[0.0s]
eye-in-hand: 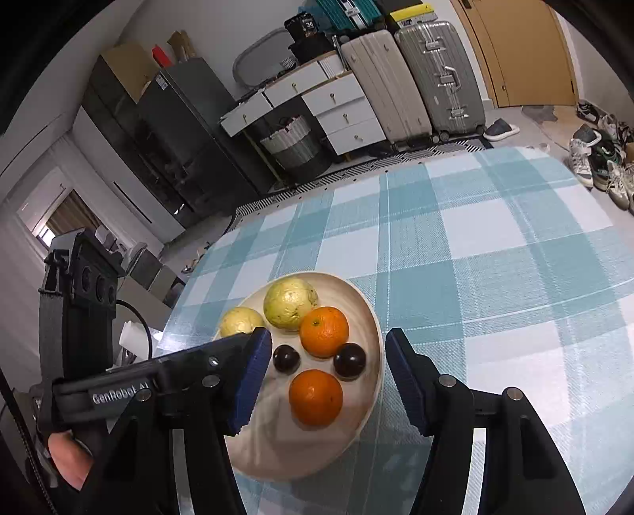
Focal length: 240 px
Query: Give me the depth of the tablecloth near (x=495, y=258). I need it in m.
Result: 0.176m
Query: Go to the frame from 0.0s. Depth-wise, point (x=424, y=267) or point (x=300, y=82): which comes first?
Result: point (x=424, y=267)
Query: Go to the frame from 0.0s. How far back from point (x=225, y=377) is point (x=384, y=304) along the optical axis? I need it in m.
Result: 0.130m
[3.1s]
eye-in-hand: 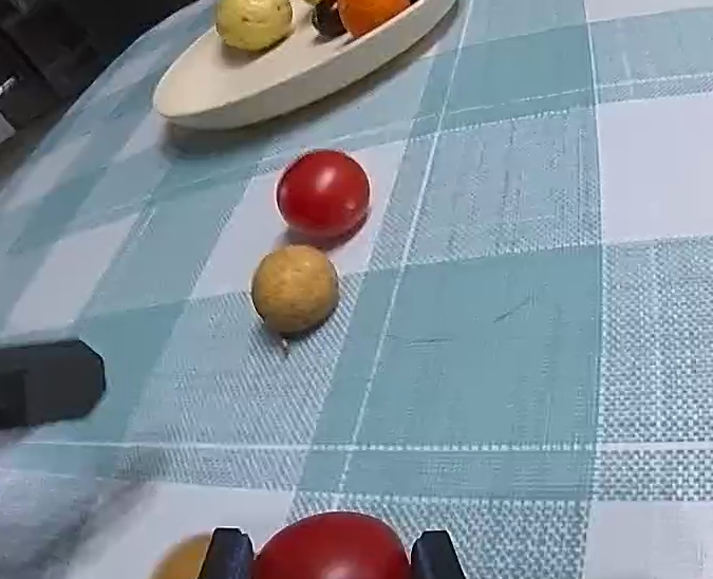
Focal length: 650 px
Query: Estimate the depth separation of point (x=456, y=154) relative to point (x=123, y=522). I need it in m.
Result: 0.052m
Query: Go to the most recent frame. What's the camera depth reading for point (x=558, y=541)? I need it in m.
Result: 0.120m
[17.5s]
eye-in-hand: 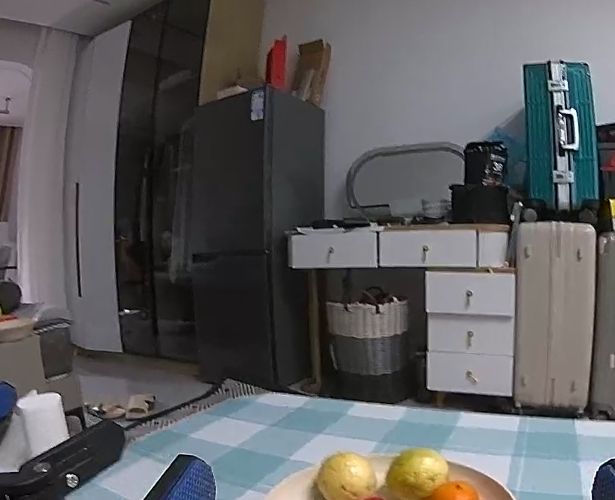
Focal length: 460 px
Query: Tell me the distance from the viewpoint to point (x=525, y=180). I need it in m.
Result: 1.713m
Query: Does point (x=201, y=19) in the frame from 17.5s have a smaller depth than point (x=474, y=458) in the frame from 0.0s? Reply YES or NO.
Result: NO
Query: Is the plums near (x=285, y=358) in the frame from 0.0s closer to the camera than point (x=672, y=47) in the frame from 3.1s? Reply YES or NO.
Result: YES
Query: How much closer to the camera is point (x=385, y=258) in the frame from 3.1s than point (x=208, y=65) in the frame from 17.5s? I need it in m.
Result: 2.344m
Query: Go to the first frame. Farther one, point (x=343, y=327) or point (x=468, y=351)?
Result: point (x=343, y=327)
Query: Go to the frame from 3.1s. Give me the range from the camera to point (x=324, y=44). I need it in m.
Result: 0.361m
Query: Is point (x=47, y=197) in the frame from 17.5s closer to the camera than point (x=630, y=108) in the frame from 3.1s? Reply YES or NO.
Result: NO
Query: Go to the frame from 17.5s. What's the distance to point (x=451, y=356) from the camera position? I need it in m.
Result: 1.720m
